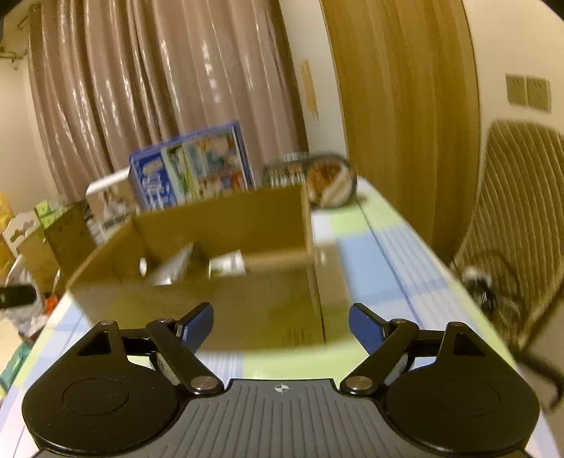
- Quick sanity check: the surface at 459,58 more than 200 millimetres out from the camera? (yes/no)
- yes
- dist the surface at 178,34 to the surface at 246,130 in mm? Answer in a sentence.
- Measured point to point, the surface at 178,34 and the surface at 246,130 are 694 millimetres apart.
- What's the camera's distance to the surface at 480,200 in mm? Answer in a sentence.
- Looking through the camera, the surface at 480,200 is about 633 millimetres away.
- What depth does the camera see the surface at 298,48 at in mm? Answer in a sentence.
- Along the camera's viewing axis, the surface at 298,48 is 813 millimetres out.
- What's farther from the viewpoint: the surface at 178,34 or the surface at 418,153? Answer in a sentence.
- In terms of distance to the camera, between the surface at 178,34 and the surface at 418,153 the larger belongs to the surface at 178,34.
- Please tell me the depth of the surface at 319,256 as seen from the camera. (in mm) Answer in a sentence.
- The surface at 319,256 is at a depth of 433 millimetres.
